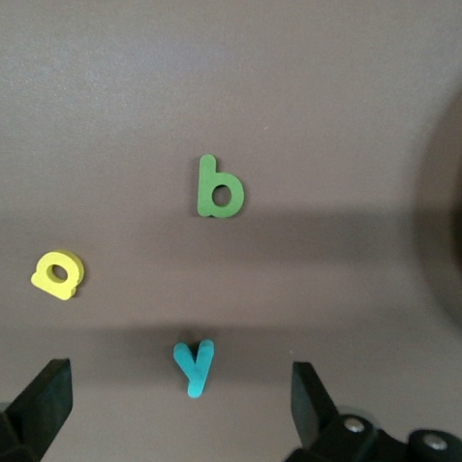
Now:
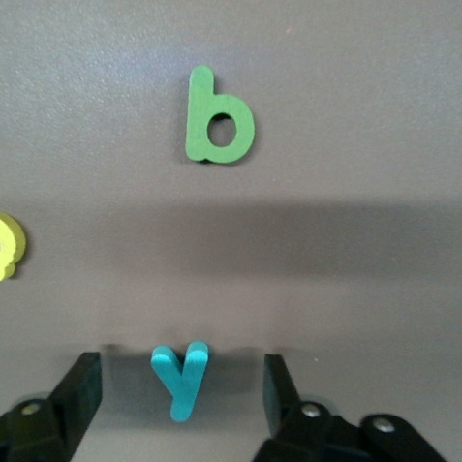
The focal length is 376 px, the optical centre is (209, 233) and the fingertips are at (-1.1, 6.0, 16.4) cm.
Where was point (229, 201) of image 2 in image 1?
[227, 242]
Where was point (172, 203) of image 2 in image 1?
[188, 244]
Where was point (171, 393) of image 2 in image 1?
[188, 377]
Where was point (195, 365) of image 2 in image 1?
[205, 356]
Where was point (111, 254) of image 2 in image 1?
[144, 279]
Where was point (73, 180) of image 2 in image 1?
[117, 228]
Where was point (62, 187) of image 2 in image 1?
[110, 233]
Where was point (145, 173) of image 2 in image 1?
[168, 224]
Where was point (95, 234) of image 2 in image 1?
[133, 266]
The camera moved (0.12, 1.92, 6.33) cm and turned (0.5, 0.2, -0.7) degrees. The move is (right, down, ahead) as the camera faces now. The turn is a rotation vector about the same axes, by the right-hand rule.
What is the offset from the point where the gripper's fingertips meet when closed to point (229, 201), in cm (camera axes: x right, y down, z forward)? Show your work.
Same point in image 1: (227, 242)
Lens distortion: small
Corrected for the turn = (227, 242) rotated by (-0.5, -0.2, 0.7) degrees = (226, 245)
Shift in y = 245 - 201 = 44 px
Pixels from centre = 245 - 233 = 12 px
Depth = (focal length * move down - pixels from centre * move ahead) / shift = (376 * 1.92 - 12 * 6.33) / 44 = (721.92 - 75.96) / 44 = 645.96 / 44 = 14.7 cm
Right of the camera = (x - centre x) * depth / focal length = (229 - 209) * 14.7 / 376 = 0.8 cm
Down from the camera = (y - centre y) * depth / focal length = (201 - 233) * 14.7 / 376 = -1.3 cm
From the fingertips = (right, down, depth) - fingertips = (0.8, -1.3, 14.7) - (-1.1, 6.0, 16.4) = (1.9, -7.3, -1.7) cm
Between the fingers? no
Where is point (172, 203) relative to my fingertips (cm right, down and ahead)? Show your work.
Same point in image 1: (188, 244)
Lens distortion: small
Corrected for the turn = (188, 244) rotated by (-0.5, -0.2, 0.7) degrees = (187, 247)
Shift in y = 247 - 203 = 44 px
Pixels from centre = 247 - 233 = 14 px
Depth = (focal length * move down - pixels from centre * move ahead) / shift = (376 * 1.92 - 14 * 6.33) / 44 = (721.92 - 88.62) / 44 = 633.3 / 44 = 14.4 cm
Right of the camera = (x - centre x) * depth / focal length = (172 - 209) * 14.4 / 376 = -1.4 cm
Down from the camera = (y - centre y) * depth / focal length = (203 - 233) * 14.4 / 376 = -1.1 cm
From the fingertips = (right, down, depth) - fingertips = (-1.4, -1.1, 14.4) - (-1.1, 6.0, 16.4) = (-0.3, -7.1, -2.0) cm
Between the fingers? no
